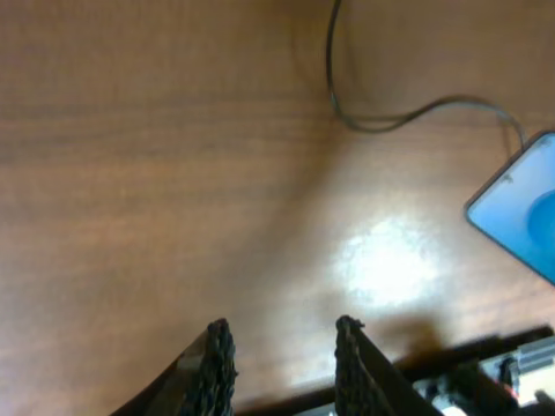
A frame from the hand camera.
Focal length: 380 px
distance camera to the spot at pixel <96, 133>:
313 mm
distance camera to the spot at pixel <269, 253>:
394 mm
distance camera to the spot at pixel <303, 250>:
406 mm
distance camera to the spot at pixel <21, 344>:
343 mm
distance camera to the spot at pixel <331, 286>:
431 mm
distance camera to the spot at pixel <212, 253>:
375 mm
